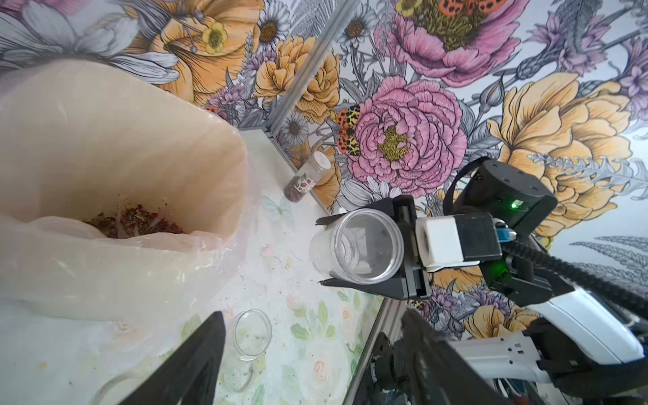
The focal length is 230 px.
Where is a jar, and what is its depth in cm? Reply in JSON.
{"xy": [316, 166], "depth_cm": 64.7}
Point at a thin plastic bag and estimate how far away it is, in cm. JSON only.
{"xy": [106, 145], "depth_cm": 30.6}
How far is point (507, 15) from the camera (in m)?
0.51
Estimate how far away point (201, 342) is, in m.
0.08
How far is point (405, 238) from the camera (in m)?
0.23
